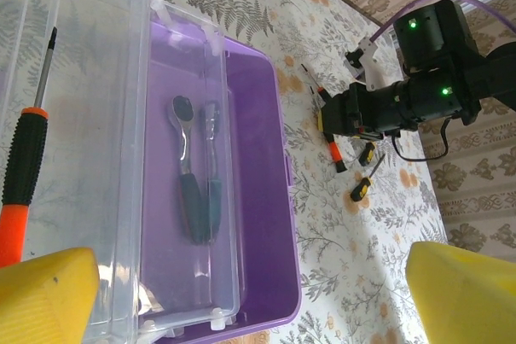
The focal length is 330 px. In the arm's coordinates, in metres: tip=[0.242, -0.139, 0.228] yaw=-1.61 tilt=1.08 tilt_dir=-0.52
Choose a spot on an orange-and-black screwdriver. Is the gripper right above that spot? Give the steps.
Orange-and-black screwdriver: pixel (20, 182)
Where the gripper would land: (61, 284)
Error right in the image ≈ -0.052 m
Error up in the image ≈ 0.036 m
Image right, in the arm's axes = (cos(yaw), sin(yaw)) = (cos(-1.61), sin(-1.61)) = (-0.039, -0.999)
Image up, in the arm's axes = (-sin(yaw), cos(yaw)) = (0.999, -0.039)
Move = error right × image right + error up × image up = -0.052 × (-0.039, -0.999) + 0.036 × (0.999, -0.039) = (0.038, 0.051) m
Target = tip + move = (0.242, -0.139) + (0.038, 0.051) = (0.280, -0.088) m
Distance to move = √(0.038² + 0.051²) = 0.064 m
Lined up (within 0.02 m)? 0.064 ≥ 0.02, so no
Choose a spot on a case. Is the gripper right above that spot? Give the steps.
Case: pixel (268, 216)
Where the gripper would land: (61, 284)
Error right in the image ≈ 0.167 m
Error up in the image ≈ 0.065 m
Image right, in the arm's axes = (cos(yaw), sin(yaw)) = (cos(-1.61), sin(-1.61)) = (-0.039, -0.999)
Image up, in the arm's axes = (-sin(yaw), cos(yaw)) = (0.999, -0.039)
Move = error right × image right + error up × image up = 0.167 × (-0.039, -0.999) + 0.065 × (0.999, -0.039) = (0.058, -0.169) m
Target = tip + move = (0.242, -0.139) + (0.058, -0.169) = (0.300, -0.308) m
Distance to move = √(0.058² + (-0.169)²) = 0.179 m
Lined up (within 0.02 m)? 0.179 ≥ 0.02, so no
